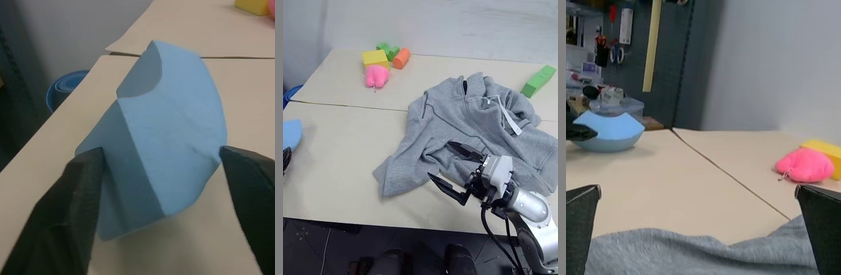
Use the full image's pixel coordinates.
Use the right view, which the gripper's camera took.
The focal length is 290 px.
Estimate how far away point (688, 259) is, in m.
0.235
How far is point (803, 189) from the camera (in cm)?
9.8
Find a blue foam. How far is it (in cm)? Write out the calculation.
Position in the image: (613, 130)
Opposite edges: (607, 151), (610, 117)
Span in the image = √((610 − 607)² + (151 − 117)²) = 34 px
Physical span ≈ 6.5 cm
Depth = focal length × physical span ÷ span in the image = 290 × 6.5 ÷ 34 = 55.4 cm
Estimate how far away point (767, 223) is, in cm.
39.7
